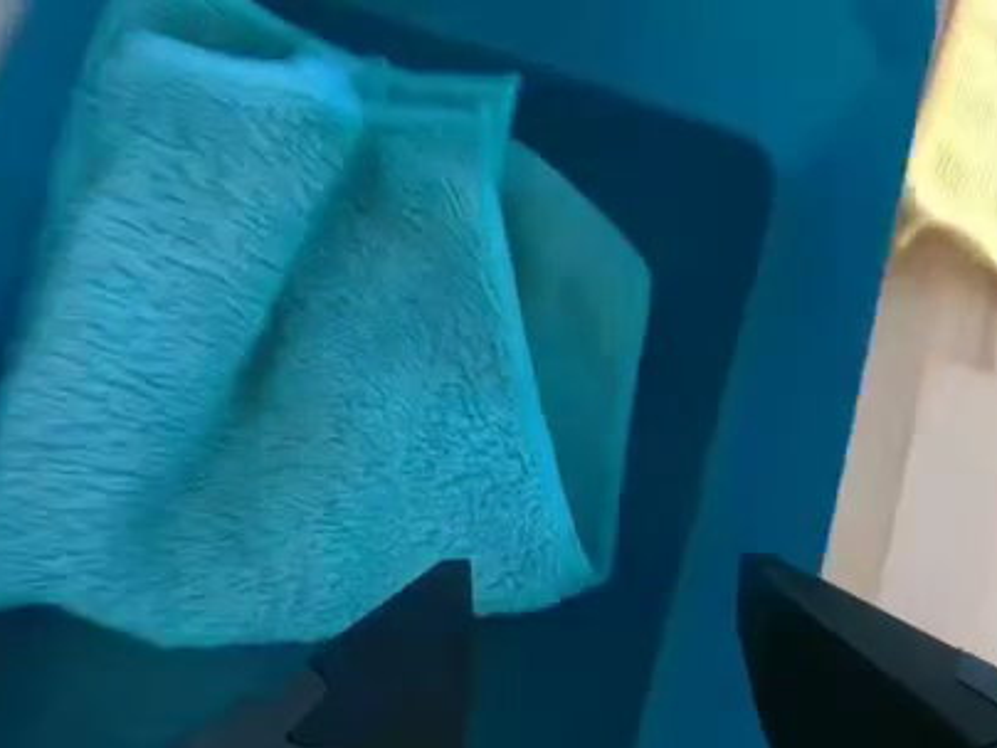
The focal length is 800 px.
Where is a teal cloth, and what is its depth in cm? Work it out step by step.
Pixel: (319, 383)
Endpoints: (29, 295), (633, 395)
Size in the image = √((633 − 29)² + (395 − 295)²) = 612 px
True size ≈ 14.4 cm
Depth = focal length × true size / size in the image = 800 × 14.4 / 612 = 18.8 cm
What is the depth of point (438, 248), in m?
0.19
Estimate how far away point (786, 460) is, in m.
0.18
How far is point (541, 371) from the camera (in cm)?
20.4
